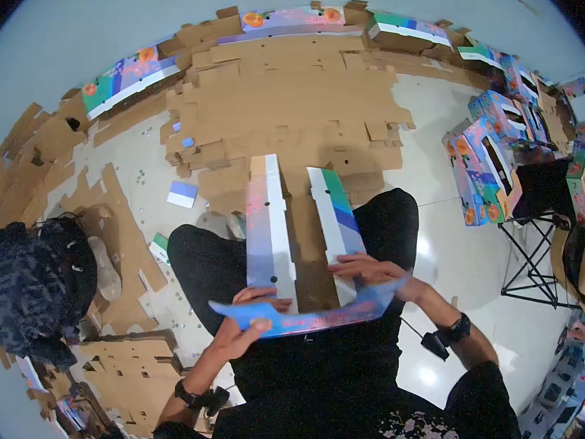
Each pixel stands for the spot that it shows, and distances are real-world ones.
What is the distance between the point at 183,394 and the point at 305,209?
56.2cm

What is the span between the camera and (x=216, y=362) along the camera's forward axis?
313mm

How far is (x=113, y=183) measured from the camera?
77.5cm

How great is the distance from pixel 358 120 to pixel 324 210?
0.413m

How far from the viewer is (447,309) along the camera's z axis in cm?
32.5

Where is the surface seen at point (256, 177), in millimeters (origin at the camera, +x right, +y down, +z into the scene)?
(-98, -117, 626)

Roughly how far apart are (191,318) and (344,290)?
0.640m

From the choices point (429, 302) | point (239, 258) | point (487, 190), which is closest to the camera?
point (429, 302)

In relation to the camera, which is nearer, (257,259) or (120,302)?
(257,259)

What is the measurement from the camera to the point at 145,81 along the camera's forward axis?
0.642 m

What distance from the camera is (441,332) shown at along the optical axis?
0.327 m

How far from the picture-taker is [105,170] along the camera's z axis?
77.6cm

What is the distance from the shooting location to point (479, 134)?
651 mm

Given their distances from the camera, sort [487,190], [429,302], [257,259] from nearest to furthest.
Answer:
[429,302], [257,259], [487,190]

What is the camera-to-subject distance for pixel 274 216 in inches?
21.13

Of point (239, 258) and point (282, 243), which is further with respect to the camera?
point (239, 258)

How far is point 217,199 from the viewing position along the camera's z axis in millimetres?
759

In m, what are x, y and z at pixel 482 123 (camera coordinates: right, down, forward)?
(0.809, -0.425, 0.664)

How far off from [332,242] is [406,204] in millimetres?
273

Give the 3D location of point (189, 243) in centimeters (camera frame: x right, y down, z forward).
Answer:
(-27.0, 6.0, 55.6)

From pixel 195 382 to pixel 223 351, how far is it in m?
0.091

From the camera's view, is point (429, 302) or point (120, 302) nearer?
point (429, 302)

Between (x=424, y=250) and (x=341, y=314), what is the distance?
68.1 cm
